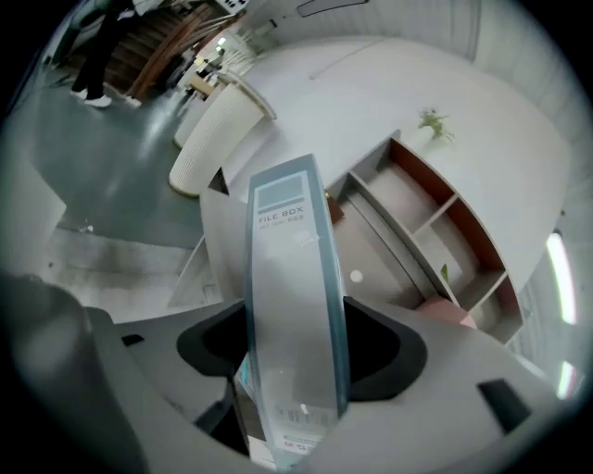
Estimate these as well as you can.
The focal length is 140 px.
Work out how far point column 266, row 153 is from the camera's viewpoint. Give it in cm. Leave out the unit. 91.4
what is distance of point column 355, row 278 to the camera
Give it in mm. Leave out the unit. 514
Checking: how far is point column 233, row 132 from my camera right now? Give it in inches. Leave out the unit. 25.6
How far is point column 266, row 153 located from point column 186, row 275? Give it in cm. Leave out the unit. 90.3
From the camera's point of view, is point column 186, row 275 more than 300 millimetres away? yes
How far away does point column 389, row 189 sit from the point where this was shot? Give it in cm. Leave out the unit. 49.5
